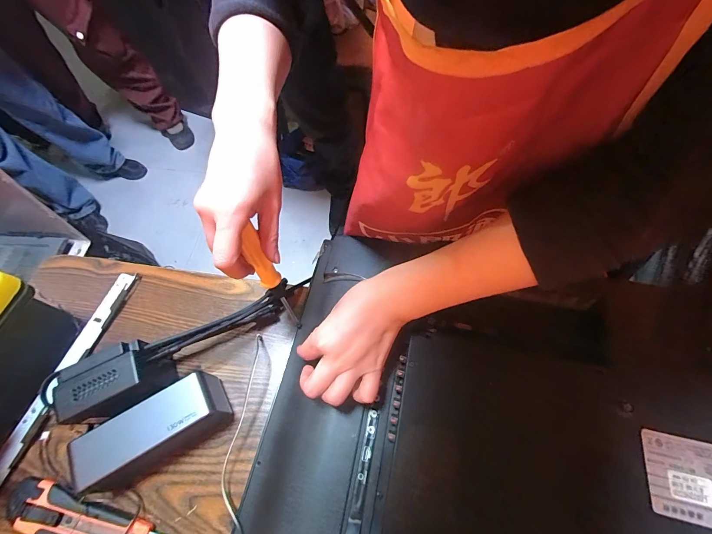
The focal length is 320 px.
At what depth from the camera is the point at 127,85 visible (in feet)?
4.378

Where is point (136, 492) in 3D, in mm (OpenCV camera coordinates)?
(-215, 221, 309)

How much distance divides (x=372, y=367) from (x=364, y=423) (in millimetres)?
59

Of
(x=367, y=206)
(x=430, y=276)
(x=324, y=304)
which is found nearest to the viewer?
(x=430, y=276)

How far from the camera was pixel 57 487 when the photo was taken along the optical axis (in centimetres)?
30.2

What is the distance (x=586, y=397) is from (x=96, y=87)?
2222 mm

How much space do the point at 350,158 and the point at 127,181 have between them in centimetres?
106.3

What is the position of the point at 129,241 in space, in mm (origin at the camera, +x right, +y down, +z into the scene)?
(-838, -94, 1172)

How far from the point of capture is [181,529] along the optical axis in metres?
0.296

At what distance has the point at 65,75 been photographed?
1.252 m

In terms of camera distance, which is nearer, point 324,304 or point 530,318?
point 530,318

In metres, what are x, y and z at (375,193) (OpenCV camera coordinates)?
(0.017, -0.063, 0.270)

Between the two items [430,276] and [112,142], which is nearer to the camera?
[430,276]

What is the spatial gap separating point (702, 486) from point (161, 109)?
195.7cm

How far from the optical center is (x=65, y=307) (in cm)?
40.2

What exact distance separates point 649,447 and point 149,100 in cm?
189.9

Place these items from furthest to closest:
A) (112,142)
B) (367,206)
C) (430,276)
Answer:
(112,142)
(367,206)
(430,276)

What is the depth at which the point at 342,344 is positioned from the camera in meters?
0.265

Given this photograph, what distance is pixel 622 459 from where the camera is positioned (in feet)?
0.828

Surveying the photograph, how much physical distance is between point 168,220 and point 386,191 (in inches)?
55.81

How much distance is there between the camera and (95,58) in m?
1.194

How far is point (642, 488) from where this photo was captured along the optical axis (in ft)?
0.789

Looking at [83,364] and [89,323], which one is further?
[89,323]
